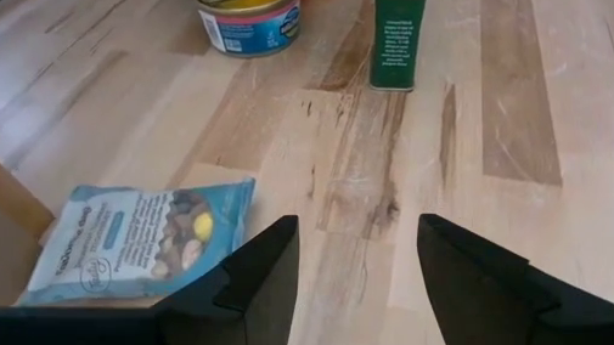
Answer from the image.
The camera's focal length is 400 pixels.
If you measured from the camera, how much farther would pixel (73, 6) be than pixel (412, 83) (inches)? around 5.1 in
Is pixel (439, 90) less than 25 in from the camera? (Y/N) Y
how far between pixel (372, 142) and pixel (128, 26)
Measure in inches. around 10.7 in
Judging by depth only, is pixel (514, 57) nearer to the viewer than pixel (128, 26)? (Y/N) Y
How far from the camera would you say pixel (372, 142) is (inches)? around 10.0 in
